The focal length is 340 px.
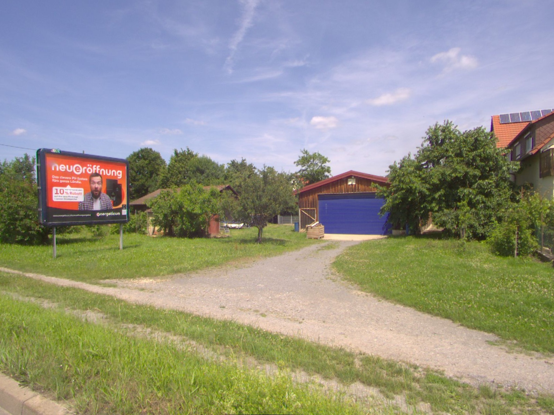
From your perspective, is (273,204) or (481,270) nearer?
(481,270)

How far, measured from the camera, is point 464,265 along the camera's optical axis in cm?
1065

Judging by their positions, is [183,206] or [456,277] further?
[183,206]

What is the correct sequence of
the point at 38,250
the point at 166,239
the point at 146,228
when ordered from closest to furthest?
1. the point at 38,250
2. the point at 166,239
3. the point at 146,228

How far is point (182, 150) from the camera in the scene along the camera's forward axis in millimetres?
55540

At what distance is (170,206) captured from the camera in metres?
22.8

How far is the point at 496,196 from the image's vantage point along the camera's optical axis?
19.1 m

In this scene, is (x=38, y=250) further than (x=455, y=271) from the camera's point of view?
Yes

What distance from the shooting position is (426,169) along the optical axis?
21100 millimetres

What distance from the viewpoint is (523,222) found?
497 inches

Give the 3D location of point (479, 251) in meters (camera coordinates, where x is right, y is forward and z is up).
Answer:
(7.81, 13.52, -1.65)

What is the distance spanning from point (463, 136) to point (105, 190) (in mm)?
19008

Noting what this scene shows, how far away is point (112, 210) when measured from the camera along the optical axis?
14905 mm

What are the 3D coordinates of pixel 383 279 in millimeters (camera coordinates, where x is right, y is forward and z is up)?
(2769, 8954, -1803)

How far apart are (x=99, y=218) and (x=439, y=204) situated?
1777 centimetres

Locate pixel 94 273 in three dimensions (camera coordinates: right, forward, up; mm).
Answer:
(-5576, 10078, -1920)

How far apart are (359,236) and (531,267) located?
52.9 feet

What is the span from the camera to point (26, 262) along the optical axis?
1176 cm

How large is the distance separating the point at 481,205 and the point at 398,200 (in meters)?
4.21

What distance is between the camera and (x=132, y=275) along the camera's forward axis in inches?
401

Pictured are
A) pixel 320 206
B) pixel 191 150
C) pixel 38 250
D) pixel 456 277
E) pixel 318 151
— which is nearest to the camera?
pixel 456 277

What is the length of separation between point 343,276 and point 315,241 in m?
13.7

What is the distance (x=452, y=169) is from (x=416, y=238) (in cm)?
455
